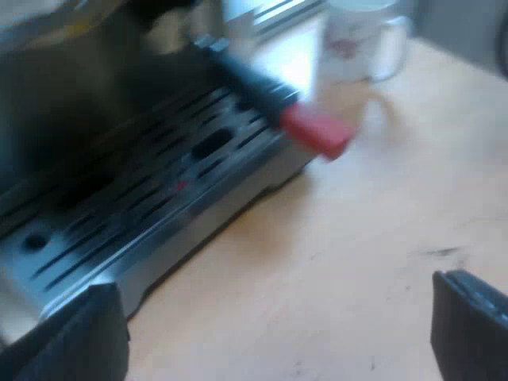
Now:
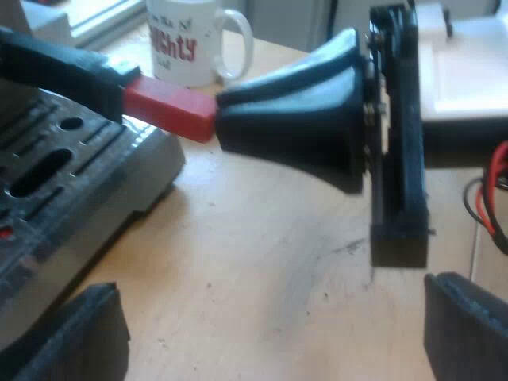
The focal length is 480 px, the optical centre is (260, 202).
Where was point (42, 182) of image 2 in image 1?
[211, 150]
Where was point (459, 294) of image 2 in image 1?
on the gripper
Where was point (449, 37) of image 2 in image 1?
out of view
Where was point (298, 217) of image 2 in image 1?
[403, 218]
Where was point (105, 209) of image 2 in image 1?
[250, 180]
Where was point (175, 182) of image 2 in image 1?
[307, 166]
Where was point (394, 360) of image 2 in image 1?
hidden
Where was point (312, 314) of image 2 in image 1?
[390, 300]
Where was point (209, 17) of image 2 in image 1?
[370, 25]
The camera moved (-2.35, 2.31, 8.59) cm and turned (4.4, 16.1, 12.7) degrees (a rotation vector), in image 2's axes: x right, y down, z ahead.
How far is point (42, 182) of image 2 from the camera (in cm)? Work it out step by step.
Same point in image 1: (211, 150)
Lens distortion: small
Without the rotation = (211, 150) rotated by (-4.4, -16.1, -12.7) degrees = (61, 213)
Shift in y = 213 - 182 = 31 px
Pixels from centre = 213 - 202 = 11 px
Depth = (focal length * move down - pixels from centre * move ahead) / shift = (480 * 2.31 - 11 * 8.59) / 31 = (1108.8 - 94.49) / 31 = 1014.31 / 31 = 32.7 cm
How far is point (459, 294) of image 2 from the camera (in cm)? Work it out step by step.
Same point in image 1: it moves with the camera, so can't triangulate
Estimated depth ~ 10.1 cm
